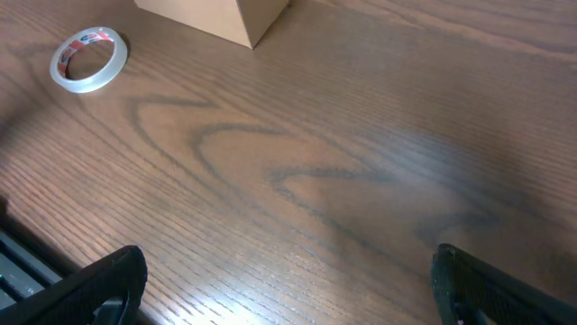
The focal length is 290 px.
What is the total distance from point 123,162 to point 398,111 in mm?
285

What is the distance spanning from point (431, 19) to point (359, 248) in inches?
10.52

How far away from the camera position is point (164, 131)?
31.3 cm

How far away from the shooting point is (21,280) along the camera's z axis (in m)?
0.252

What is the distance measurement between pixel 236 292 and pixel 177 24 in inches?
12.91

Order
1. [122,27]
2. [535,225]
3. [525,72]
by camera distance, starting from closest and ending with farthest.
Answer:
1. [535,225]
2. [525,72]
3. [122,27]

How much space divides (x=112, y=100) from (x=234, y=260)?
23.9 centimetres

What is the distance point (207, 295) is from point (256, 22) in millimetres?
282

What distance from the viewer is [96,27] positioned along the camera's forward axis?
1.221ft

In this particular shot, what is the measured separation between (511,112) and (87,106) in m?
0.450

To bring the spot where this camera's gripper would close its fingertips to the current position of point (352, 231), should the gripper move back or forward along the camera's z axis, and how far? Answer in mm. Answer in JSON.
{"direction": "forward", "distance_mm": 154}

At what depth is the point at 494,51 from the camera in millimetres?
300

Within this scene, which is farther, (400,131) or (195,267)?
(400,131)

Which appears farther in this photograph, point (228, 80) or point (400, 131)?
point (228, 80)

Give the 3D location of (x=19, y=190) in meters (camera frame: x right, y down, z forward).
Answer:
(-0.283, 0.032, 0.307)

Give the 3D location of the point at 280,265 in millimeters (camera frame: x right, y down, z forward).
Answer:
(-4, 88, 245)

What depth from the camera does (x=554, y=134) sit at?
0.259 metres

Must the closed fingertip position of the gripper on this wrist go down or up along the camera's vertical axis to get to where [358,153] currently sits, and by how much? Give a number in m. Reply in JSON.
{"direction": "up", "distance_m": 0.042}

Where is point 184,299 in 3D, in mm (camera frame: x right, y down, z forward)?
(-85, 116, 245)

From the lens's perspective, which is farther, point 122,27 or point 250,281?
point 122,27

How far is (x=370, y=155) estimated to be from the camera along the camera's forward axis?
0.273 m

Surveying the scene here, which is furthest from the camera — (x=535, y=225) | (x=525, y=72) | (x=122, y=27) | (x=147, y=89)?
(x=122, y=27)

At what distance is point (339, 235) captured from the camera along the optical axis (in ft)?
0.817

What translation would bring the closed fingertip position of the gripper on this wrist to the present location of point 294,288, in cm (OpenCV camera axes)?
(0.7, 6.9, 14.2)

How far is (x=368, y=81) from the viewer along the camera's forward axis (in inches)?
12.00

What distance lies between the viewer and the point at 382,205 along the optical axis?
0.833ft

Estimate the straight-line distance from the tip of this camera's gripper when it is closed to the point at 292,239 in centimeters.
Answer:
16.1
